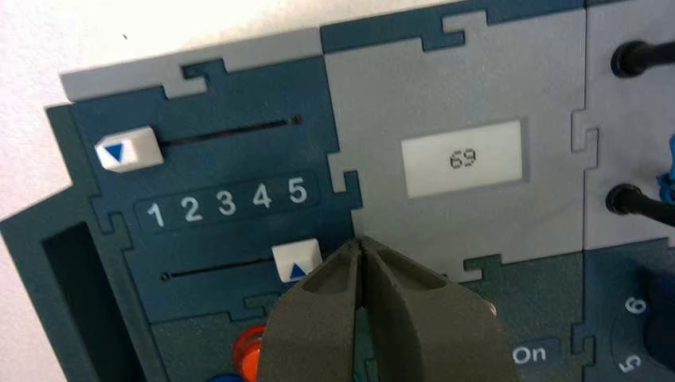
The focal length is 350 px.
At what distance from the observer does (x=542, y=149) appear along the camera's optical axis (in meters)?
0.14

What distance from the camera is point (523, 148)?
0.14 m

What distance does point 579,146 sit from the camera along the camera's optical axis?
140 mm

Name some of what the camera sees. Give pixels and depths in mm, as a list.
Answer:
- twin white slider (128,150): 121 mm
- small display (462,159): 141 mm
- bottom slider (297,262): 146 mm

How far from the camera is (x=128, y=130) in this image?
0.13 metres

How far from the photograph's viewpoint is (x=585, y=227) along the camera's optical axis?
149 millimetres

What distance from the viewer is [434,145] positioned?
5.46 inches

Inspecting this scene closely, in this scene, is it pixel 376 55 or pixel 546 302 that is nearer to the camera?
pixel 376 55

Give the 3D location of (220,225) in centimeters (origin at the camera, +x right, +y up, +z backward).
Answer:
(-4.9, -1.3, -14.5)

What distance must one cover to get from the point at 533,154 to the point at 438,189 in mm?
41

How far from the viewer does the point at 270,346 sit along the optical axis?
0.07m

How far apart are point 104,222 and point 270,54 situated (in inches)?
3.85

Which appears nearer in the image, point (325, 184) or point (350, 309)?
point (350, 309)

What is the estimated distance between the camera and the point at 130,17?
0.449 ft

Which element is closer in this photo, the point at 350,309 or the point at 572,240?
the point at 350,309

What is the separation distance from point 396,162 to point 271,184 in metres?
0.05

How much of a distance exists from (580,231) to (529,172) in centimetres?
3.7

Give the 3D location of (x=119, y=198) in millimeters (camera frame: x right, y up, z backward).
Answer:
(-89, -2, -141)
